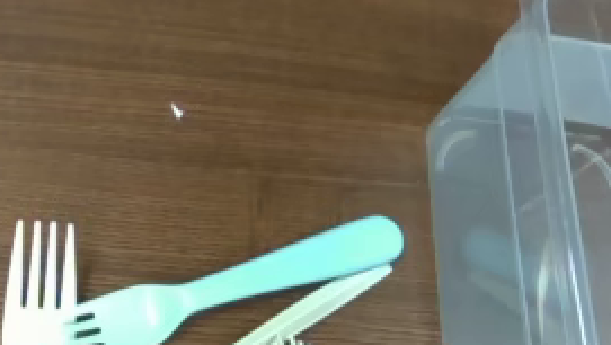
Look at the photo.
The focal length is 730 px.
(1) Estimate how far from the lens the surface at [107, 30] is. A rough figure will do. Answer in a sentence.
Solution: The surface at [107, 30] is at a depth of 33 centimeters.
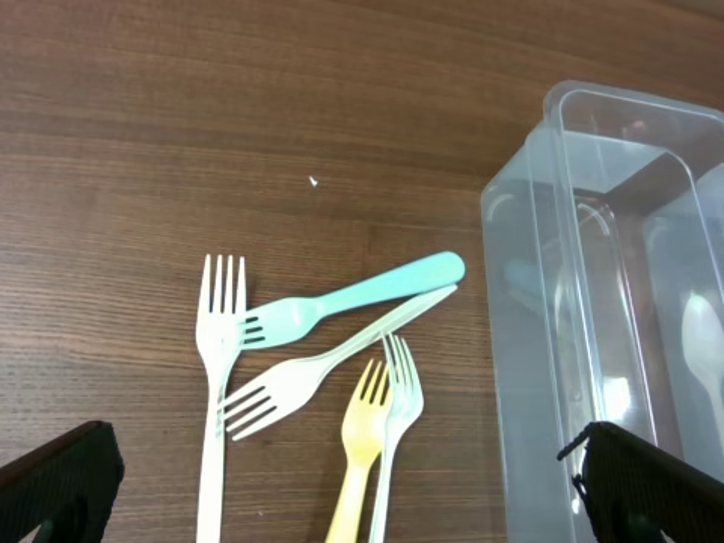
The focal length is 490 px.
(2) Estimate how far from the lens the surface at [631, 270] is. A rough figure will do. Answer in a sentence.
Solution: The surface at [631, 270] is at a depth of 36 centimeters.
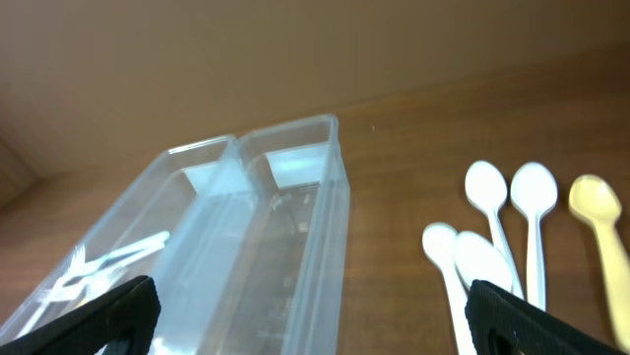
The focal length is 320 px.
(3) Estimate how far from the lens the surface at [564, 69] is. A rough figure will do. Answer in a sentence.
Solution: The surface at [564, 69] is at a depth of 47 centimeters.
